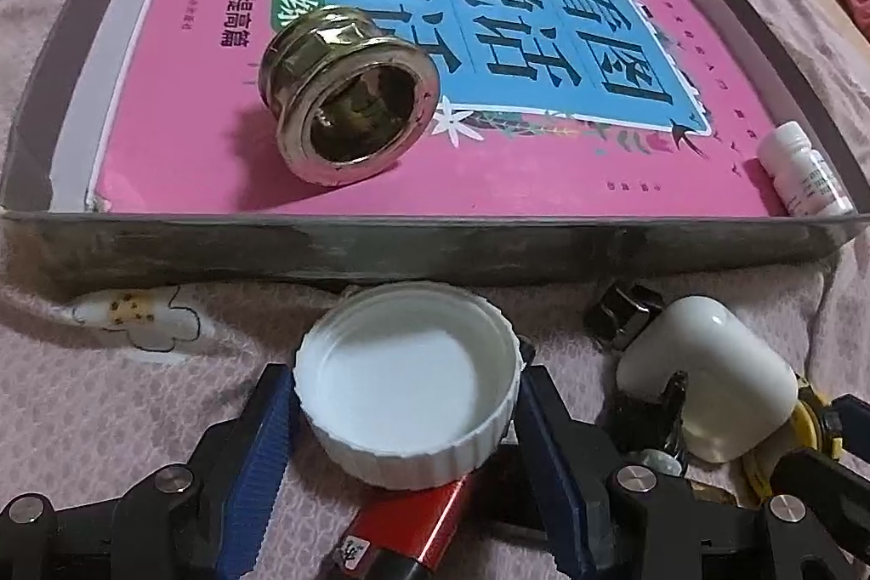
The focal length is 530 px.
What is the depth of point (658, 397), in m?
0.135
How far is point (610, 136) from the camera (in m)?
0.178
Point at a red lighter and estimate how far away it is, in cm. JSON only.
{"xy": [402, 542], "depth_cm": 9.9}
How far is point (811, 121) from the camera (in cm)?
19.7
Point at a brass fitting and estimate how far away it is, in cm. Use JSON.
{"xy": [350, 104], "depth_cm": 13.2}
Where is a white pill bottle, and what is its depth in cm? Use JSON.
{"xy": [805, 172], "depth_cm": 16.8}
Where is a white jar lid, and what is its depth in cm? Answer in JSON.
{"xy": [407, 395], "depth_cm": 11.5}
